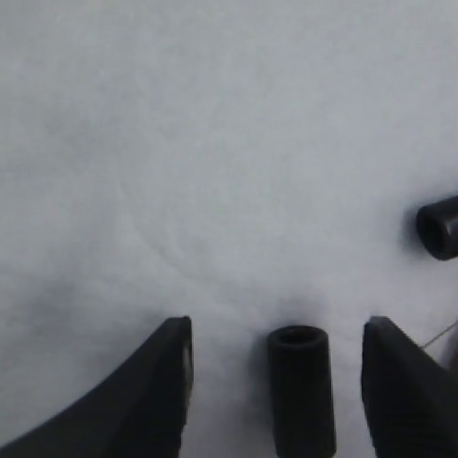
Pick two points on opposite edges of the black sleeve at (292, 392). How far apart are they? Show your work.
Real size ≈ 1.7 cm
Endpoints: (270, 394), (331, 390)
Size in the image = √((331 - 270)² + (394 - 390)²) = 61 px
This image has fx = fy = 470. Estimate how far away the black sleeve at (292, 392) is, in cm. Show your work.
Distance from the camera = focal length · real size / size in the image = 470 · 1.7 / 61 = 13.1 cm
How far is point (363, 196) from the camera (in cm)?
14.9
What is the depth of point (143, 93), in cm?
13.0
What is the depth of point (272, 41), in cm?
13.7
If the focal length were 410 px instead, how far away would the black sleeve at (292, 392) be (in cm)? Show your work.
Distance from the camera = focal length · real size / size in the image = 410 · 1.7 / 61 = 11.4 cm
